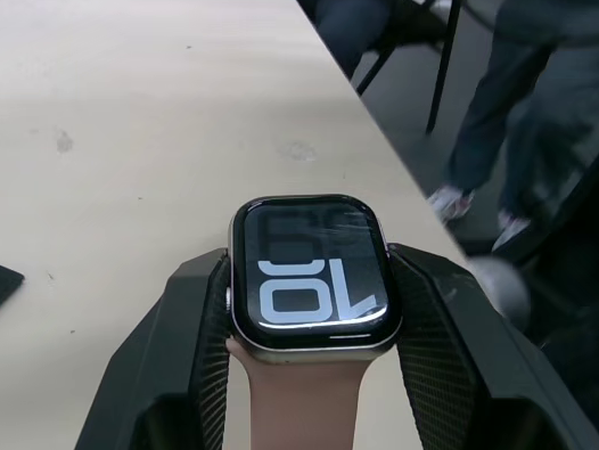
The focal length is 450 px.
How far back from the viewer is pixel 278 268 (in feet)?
0.303

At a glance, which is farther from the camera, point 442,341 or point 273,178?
point 273,178

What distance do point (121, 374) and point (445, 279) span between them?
54 millimetres

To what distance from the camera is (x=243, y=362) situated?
0.086 m

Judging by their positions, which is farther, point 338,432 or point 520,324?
point 520,324

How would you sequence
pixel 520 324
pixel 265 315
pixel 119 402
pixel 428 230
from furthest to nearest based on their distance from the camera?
pixel 520 324 → pixel 428 230 → pixel 265 315 → pixel 119 402

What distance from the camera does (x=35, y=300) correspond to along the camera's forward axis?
7.01 inches

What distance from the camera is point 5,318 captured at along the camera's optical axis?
6.70 inches

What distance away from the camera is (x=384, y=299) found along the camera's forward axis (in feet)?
0.290

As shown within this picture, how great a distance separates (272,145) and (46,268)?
5.94 inches

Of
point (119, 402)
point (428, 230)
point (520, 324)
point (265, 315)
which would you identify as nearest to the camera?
point (119, 402)

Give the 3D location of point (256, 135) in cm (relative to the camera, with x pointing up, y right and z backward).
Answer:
(5.8, -2.8, -28.9)

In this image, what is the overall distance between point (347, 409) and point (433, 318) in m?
0.031

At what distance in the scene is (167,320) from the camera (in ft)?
0.228

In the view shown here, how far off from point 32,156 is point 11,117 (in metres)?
0.040

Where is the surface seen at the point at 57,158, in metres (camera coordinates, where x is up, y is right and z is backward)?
(0.036, -0.133, -0.237)

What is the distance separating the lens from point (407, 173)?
29.4 cm

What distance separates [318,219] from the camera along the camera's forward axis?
10.2 cm

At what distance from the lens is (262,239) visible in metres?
0.097

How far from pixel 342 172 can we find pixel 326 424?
20.3 cm

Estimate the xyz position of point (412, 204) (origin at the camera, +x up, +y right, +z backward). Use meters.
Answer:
(0.012, 0.067, -0.273)

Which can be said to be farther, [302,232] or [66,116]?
[66,116]

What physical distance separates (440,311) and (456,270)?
0.047 ft
